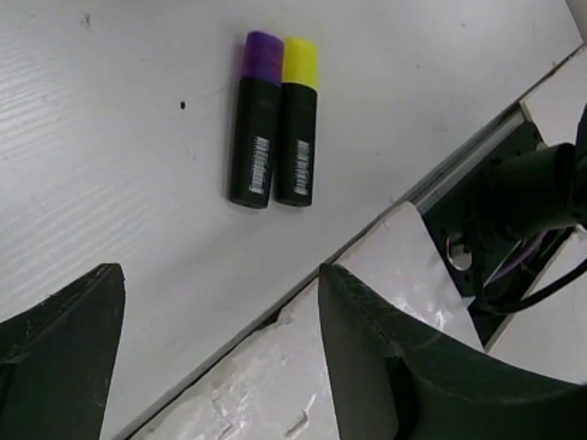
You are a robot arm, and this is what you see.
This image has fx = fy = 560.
Need to know: does aligning with the purple cap @ (262, 57) require a leftward move of the jaws? Yes or no? no
If the jaws kept going straight ahead, would they pass within 4 centimeters of the yellow cap @ (301, 61)? Yes or no? no
remaining TCP advance to the yellow cap @ (301, 61)? Answer in a sentence. Along the gripper's pointing direction, the yellow cap @ (301, 61) lies ahead of the fingertips by 20.7 centimeters.
Along the gripper's pointing direction, how far is the fingertip plane from the purple cap @ (262, 57)? Answer in a sentence. Along where the gripper points, the separation between its tips and the purple cap @ (262, 57) is 19.6 centimeters.
